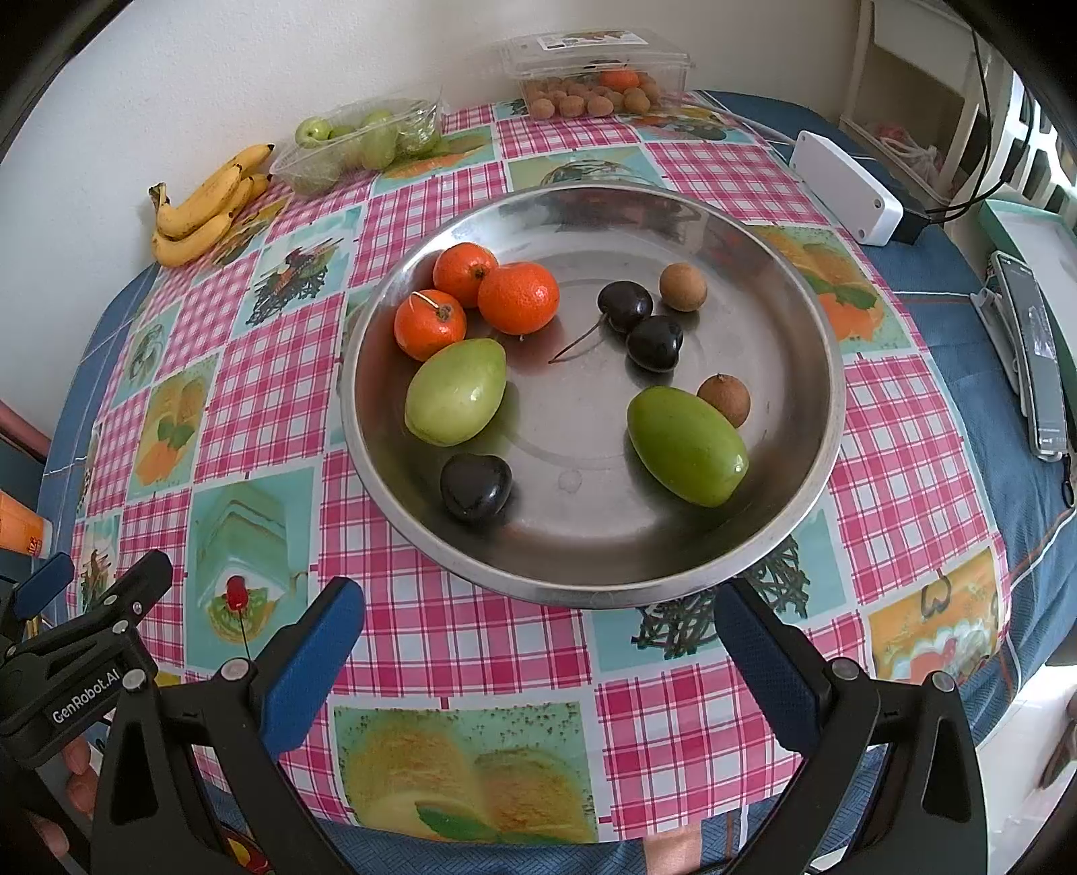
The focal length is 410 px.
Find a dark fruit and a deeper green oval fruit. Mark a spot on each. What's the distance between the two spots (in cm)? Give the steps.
Dark fruit: at (476, 484), depth: about 16.0 cm
Deeper green oval fruit: at (682, 439), depth: about 14.6 cm
Difference in the image plane: about 7.9 cm
Depth difference = 16.0 - 14.6 = 1.4 cm
Straight-line distance = sqrt(difference in the image plane^2 + depth difference^2) = sqrt(7.9^2 + 1.4^2) = 8.0 cm
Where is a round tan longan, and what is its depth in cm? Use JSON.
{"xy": [573, 108], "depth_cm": 30.4}
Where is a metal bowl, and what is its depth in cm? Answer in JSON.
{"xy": [589, 530], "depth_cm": 17.0}
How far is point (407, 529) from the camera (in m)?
0.147
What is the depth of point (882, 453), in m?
0.159
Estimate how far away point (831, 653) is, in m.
0.131
